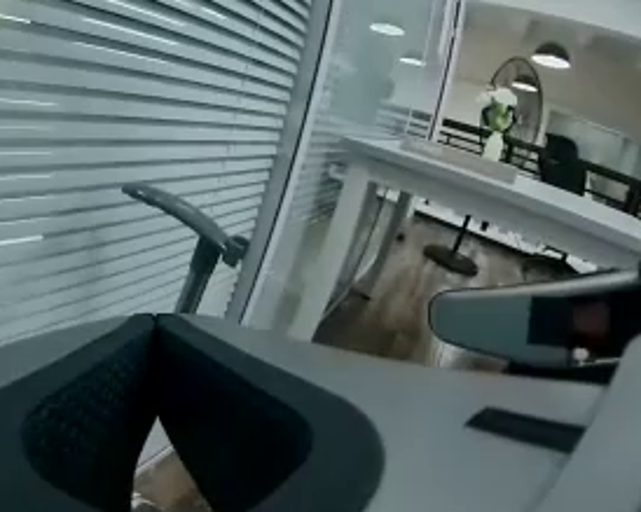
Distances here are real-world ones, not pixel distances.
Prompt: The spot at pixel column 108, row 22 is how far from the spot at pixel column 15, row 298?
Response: 26.2 centimetres

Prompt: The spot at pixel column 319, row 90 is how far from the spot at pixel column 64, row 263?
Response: 46.3 centimetres

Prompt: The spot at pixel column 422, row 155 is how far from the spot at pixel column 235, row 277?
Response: 46.3 centimetres

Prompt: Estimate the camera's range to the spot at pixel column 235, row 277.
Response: 64.6 centimetres

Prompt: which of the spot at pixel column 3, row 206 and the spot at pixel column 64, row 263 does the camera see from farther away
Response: The spot at pixel column 64, row 263

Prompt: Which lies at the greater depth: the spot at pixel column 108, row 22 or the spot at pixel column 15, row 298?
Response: The spot at pixel column 15, row 298

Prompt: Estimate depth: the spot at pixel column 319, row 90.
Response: 55.2 centimetres

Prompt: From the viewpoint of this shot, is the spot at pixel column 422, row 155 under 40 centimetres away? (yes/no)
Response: No

